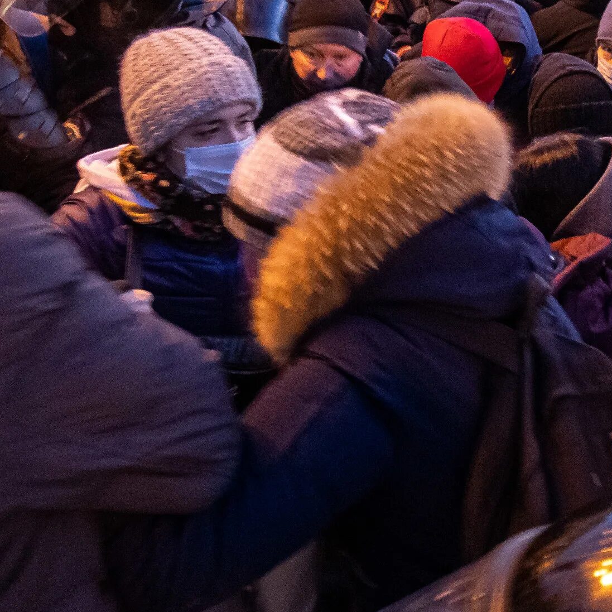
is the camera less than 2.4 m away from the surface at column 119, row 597 yes
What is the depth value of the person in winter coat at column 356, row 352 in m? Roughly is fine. about 1.2 m
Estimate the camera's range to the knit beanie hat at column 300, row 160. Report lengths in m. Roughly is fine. about 1.3 m
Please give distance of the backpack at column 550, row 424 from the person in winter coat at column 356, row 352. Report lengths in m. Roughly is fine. about 0.2 m
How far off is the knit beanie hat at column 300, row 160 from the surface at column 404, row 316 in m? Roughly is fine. about 0.2 m
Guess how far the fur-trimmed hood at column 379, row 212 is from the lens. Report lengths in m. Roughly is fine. about 1.2 m
